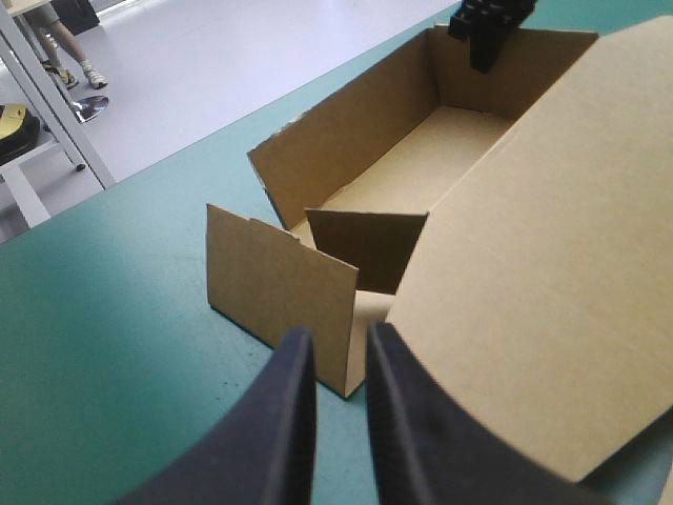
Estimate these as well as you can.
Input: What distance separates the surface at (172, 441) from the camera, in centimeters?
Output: 37.2 centimeters
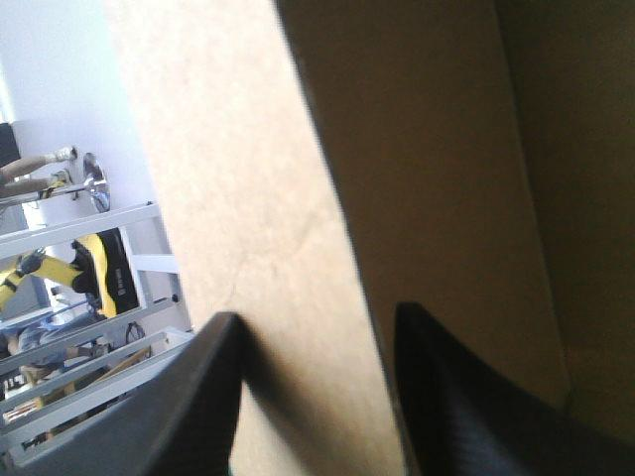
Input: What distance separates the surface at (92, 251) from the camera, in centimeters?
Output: 340.5 centimeters
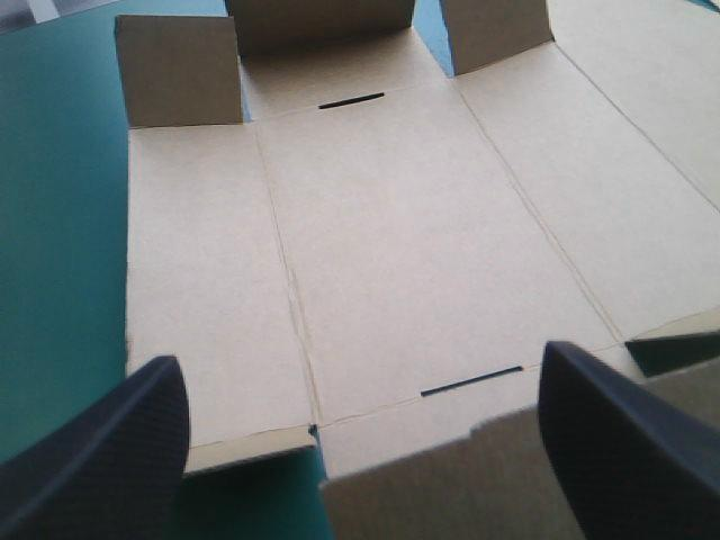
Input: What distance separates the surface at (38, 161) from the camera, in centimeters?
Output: 47.5 centimeters
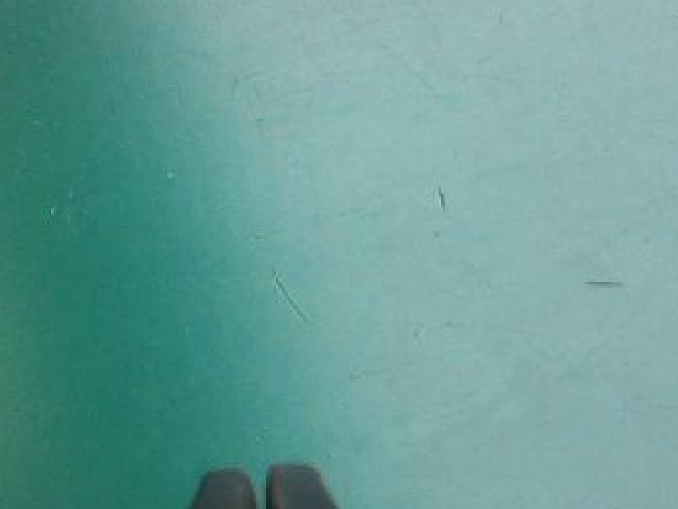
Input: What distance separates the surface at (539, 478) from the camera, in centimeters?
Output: 24.4 centimeters
